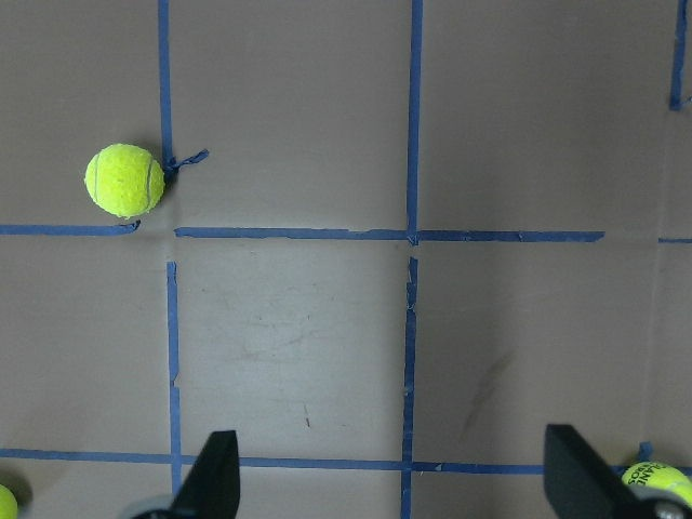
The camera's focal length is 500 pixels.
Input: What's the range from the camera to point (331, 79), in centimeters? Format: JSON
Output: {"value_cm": 47.6}
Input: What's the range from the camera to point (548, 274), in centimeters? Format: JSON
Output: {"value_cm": 49.1}
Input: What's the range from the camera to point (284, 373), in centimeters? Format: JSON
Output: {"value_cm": 51.2}
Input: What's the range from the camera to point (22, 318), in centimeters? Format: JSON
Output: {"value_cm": 51.3}
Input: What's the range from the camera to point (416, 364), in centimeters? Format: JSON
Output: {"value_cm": 50.6}
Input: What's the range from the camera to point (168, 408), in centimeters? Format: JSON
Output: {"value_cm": 52.0}
